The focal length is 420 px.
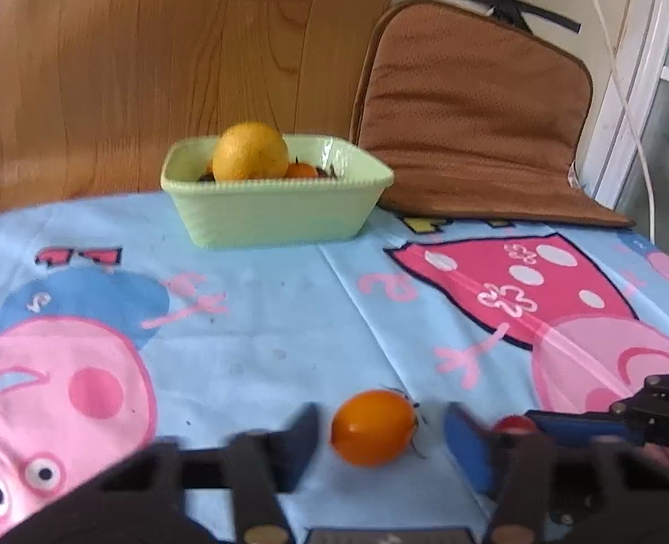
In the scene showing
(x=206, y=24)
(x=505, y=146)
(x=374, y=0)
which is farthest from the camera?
(x=505, y=146)

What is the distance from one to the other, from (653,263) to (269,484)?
1.536 ft

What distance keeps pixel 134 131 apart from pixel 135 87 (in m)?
0.049

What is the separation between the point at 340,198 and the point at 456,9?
314mm

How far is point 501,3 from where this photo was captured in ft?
1.364

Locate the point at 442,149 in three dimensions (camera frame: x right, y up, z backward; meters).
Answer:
(0.131, 0.156, -0.494)

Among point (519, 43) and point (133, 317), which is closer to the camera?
point (133, 317)

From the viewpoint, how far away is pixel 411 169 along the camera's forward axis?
0.476 metres

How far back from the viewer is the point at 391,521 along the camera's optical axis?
13.3 cm

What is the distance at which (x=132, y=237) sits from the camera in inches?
11.70

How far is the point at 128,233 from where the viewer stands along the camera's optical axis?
302 mm

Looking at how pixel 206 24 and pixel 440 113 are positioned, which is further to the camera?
pixel 440 113

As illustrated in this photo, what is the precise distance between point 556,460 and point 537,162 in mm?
562

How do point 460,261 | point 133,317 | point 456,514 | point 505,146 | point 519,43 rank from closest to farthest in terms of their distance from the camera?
point 456,514
point 133,317
point 460,261
point 519,43
point 505,146

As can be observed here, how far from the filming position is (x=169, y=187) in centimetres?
25.3

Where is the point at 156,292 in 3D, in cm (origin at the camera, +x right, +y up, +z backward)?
(-10.9, -1.0, -23.9)

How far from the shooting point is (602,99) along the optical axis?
539mm

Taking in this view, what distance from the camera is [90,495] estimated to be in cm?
6.1

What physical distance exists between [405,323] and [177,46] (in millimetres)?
352

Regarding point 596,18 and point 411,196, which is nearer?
point 411,196

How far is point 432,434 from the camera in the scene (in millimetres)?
169

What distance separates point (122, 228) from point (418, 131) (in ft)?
1.123

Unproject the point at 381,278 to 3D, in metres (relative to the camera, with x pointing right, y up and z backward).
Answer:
(0.030, -0.005, -0.272)
